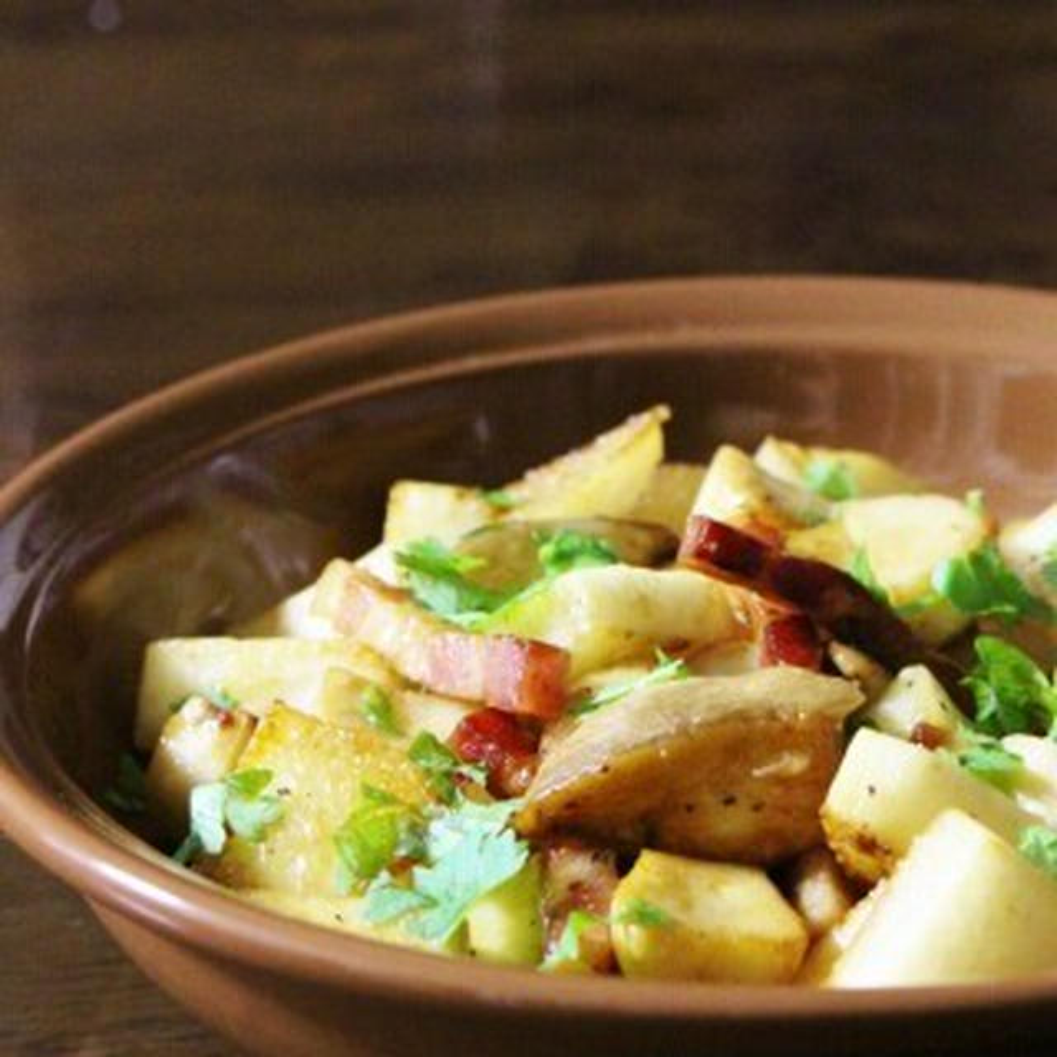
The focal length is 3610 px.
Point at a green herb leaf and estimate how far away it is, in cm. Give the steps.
Location: (453, 869)
Endpoints: (369, 920), (519, 805)
Apparent span = √((519 - 369)² + (920 - 805)²) = 189 px
Actual span ≈ 2.4 cm
Depth = focal length · actual span / apparent span = 3610 · 2.4 / 189 = 45.8 cm
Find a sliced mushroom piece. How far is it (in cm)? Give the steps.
Location: (699, 765)
Endpoints: (524, 805), (841, 739)
Apparent span = √((841 - 524)² + (805 - 739)²) = 324 px
Actual span ≈ 4.1 cm
Depth = focal length · actual span / apparent span = 3610 · 4.1 / 324 = 45.7 cm
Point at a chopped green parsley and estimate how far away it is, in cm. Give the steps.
Location: (988, 587)
Endpoints: (937, 565), (1052, 615)
Apparent span = √((1052 - 937)² + (615 - 565)²) = 125 px
Actual span ≈ 1.8 cm
Depth = focal length · actual span / apparent span = 3610 · 1.8 / 125 = 52.0 cm
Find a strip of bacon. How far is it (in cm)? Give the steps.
Location: (815, 595)
Endpoints: (689, 529), (963, 687)
Apparent span = √((963 - 689)² + (687 - 529)²) = 316 px
Actual span ≈ 4.4 cm
Depth = focal length · actual span / apparent span = 3610 · 4.4 / 316 = 50.3 cm
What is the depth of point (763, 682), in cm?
46.2
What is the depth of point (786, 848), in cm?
46.0
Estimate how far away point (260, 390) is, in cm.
57.8
